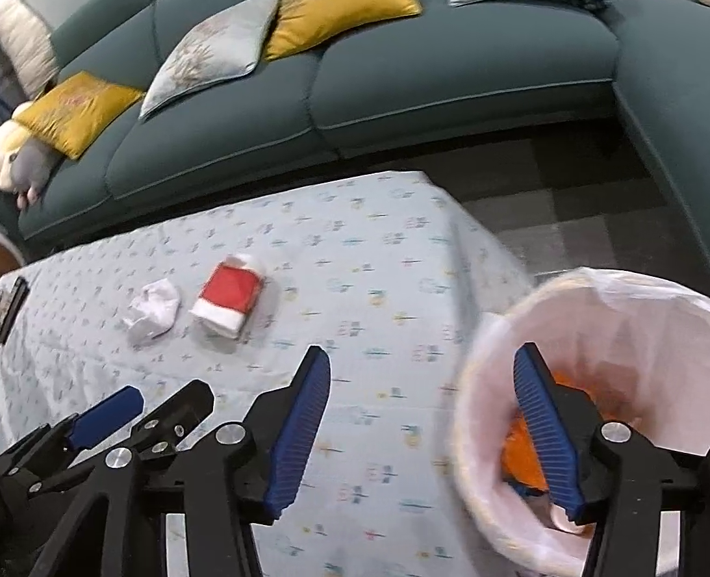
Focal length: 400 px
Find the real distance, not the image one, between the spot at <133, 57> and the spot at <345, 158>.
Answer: 43.3 inches
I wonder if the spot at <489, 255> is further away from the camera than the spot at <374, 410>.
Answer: Yes
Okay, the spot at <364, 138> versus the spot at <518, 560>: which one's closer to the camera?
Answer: The spot at <518, 560>
